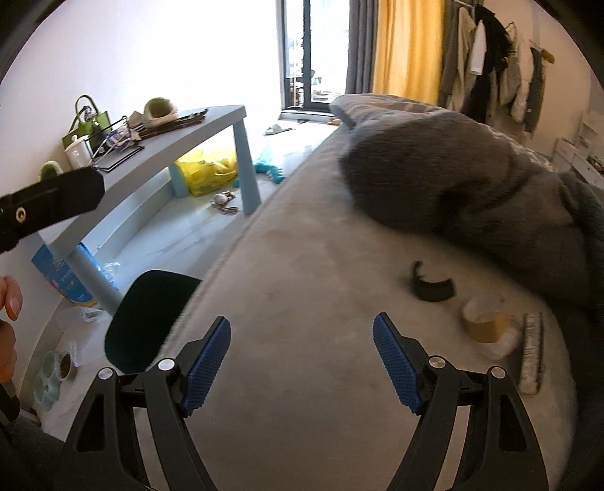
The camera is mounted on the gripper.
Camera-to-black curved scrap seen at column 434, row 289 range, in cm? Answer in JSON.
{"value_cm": 18.6}
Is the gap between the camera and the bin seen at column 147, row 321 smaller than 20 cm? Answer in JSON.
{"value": false}
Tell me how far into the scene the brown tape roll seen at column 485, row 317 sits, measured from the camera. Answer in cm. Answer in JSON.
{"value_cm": 14.0}
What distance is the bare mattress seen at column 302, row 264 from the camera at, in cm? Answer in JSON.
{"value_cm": 20.8}
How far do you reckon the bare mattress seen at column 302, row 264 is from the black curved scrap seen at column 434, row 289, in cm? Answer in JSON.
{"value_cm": 12.5}
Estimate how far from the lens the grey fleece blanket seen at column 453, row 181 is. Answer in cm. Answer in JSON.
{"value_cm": 17.2}
